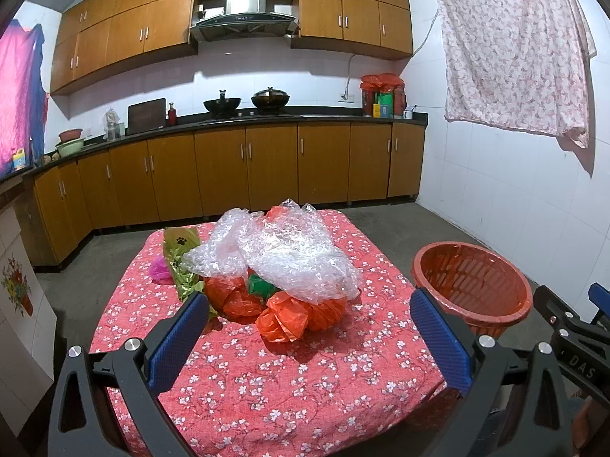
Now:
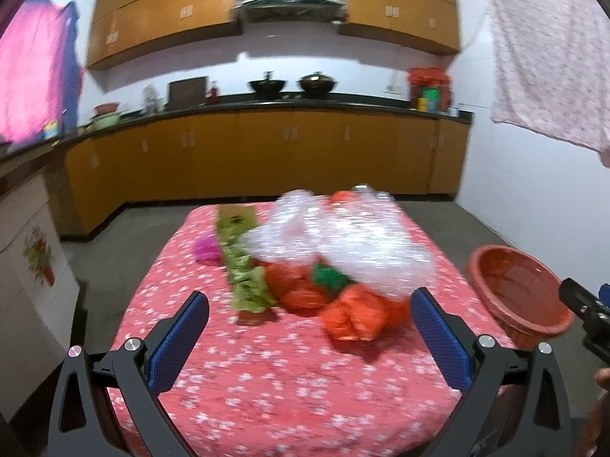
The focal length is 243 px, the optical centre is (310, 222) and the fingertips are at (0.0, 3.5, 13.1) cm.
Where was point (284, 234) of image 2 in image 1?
[222, 251]
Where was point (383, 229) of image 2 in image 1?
[306, 239]
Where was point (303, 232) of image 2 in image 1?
[238, 248]
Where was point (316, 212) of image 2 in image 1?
[248, 229]
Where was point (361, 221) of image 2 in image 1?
[287, 233]
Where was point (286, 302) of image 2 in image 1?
[227, 312]
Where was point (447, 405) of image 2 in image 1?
[382, 400]
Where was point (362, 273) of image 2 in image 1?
[284, 280]
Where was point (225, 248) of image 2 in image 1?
[174, 267]
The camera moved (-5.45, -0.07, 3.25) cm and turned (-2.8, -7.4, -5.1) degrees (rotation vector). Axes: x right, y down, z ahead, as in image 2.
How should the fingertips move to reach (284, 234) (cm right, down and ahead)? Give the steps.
In image 1: (222, 251)
Lens distortion: too large to triangulate
Depth by eye ≈ 31.4 cm
Right of the camera = (x − centre x) × depth ÷ focal length = (284 − 310) × 31.4 ÷ 243 = -3.4 cm
Down from the camera = (y − centre y) × depth ÷ focal length = (234 − 222) × 31.4 ÷ 243 = 1.6 cm
Offset = (right, down, depth) − fingertips = (-3.4, 1.6, 31.4) − (0.0, 3.5, 13.1) = (-3.4, -1.9, 18.3) cm
Between the fingers? no
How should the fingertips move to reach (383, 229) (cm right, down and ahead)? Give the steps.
In image 1: (306, 239)
Lens distortion: small
With the camera's turn undone = (306, 239) rotated by (2.8, 7.4, 5.1) degrees = (336, 228)
Disparity in x = 336 − 383 = -47 px
Pixels from centre = 336 − 310 = 26 px
Depth = (focal length × move right − pixels from centre × move ahead) ÷ disparity = (243 × (-5.45) − 26 × 3.25) ÷ (-47) = (-1324.35 − 84.5) ÷ (-47) = -1408.85 ÷ (-47) = 30.0 cm
Right of the camera ≈ 9.3 cm
Down from the camera ≈ 0.9 cm
Offset = (right, down, depth) − fingertips = (9.3, 0.9, 30.0) − (0.0, 3.5, 13.1) = (9.3, -2.6, 16.9) cm
Between the fingers? no
